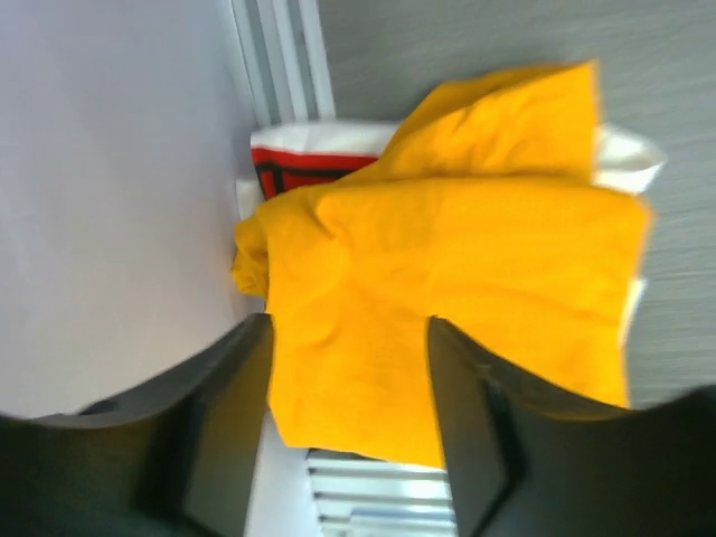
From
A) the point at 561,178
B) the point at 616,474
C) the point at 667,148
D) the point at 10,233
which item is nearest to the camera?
the point at 616,474

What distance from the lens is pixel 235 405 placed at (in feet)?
0.34

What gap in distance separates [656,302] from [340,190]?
21.8cm

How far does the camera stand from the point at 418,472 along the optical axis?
1.216ft

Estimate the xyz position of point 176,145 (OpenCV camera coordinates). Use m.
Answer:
(-0.096, -0.066, 0.230)

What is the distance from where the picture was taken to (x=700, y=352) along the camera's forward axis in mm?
290

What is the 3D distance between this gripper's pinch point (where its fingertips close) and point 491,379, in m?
0.07

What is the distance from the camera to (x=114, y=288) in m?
0.18

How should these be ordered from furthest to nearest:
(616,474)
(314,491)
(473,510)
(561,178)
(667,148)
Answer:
(314,491) > (667,148) > (561,178) > (473,510) > (616,474)

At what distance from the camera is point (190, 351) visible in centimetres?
23.3

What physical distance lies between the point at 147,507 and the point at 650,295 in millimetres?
312

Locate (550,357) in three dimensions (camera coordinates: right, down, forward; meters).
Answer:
(0.104, 0.047, 0.238)

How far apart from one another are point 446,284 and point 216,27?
21.0 centimetres

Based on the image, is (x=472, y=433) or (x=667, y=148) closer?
(x=472, y=433)

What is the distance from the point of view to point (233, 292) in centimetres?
27.7

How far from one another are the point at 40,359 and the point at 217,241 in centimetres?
12.6

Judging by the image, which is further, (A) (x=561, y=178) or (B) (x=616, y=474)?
(A) (x=561, y=178)

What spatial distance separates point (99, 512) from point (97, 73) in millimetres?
186

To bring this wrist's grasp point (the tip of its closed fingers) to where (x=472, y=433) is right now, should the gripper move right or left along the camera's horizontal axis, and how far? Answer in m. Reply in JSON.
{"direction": "right", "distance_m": 0.028}

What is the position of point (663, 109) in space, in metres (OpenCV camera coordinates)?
(0.172, -0.091, 0.245)

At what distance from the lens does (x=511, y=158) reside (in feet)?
0.70

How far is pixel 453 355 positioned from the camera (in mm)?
113

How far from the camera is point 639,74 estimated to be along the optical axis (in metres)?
0.24

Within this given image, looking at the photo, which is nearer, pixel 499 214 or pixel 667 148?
pixel 499 214

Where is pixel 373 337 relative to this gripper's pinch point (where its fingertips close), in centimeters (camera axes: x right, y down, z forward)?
(1.2, 2.3, 12.2)

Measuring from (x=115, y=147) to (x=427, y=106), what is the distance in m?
0.16

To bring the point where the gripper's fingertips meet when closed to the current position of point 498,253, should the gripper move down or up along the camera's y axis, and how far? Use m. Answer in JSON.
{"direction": "up", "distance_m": 0.027}
